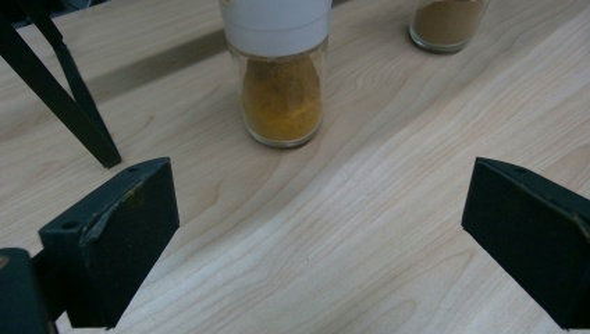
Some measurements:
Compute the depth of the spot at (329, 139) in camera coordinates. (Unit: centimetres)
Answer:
About 22.2 centimetres
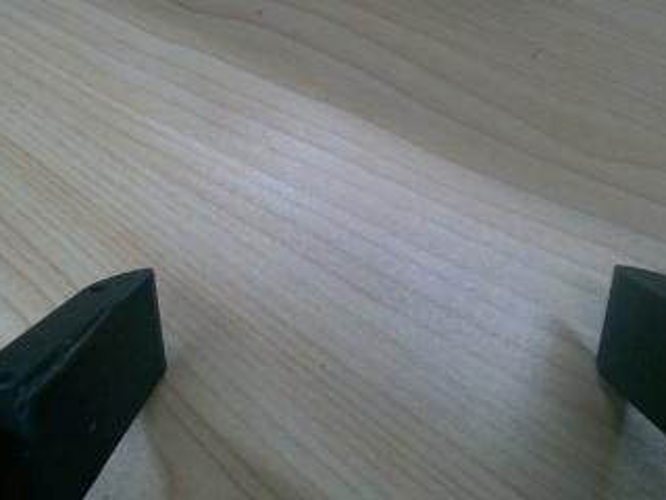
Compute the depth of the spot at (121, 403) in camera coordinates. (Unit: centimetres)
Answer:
About 7.1 centimetres
